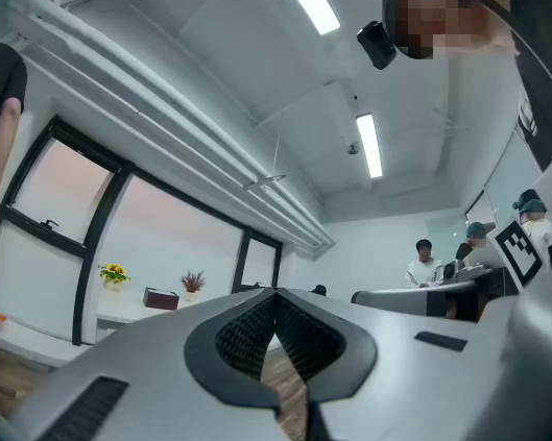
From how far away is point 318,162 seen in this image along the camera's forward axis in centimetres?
292.1

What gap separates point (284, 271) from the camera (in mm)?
2753

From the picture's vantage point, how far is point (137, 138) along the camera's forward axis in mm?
979

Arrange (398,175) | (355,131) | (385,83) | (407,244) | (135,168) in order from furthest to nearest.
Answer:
(398,175), (407,244), (355,131), (385,83), (135,168)

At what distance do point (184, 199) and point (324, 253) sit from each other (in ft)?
9.746

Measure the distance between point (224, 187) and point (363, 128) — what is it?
1.814m

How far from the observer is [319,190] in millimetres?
3754

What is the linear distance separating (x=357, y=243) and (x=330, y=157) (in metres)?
1.850

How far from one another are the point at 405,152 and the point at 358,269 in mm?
2450

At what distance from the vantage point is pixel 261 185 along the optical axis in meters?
1.597

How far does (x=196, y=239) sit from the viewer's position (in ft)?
5.687

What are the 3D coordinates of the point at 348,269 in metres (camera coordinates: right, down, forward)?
(1.477, 1.020, 3.040)

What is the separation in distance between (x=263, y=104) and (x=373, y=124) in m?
1.500

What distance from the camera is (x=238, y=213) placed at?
6.317 feet

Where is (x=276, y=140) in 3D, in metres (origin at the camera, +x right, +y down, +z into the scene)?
(0.003, -1.385, 2.518)

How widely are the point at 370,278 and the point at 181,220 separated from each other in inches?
130.08

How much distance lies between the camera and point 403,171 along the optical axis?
2.777m

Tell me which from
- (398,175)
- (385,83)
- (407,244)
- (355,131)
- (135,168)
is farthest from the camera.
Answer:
(398,175)

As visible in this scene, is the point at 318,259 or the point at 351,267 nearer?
the point at 351,267

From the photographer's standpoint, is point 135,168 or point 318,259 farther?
point 318,259

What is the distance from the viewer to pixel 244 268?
2.279 m

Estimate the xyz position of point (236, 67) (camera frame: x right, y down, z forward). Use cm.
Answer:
(-49.3, -192.2, 144.5)

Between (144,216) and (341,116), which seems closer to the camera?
(144,216)
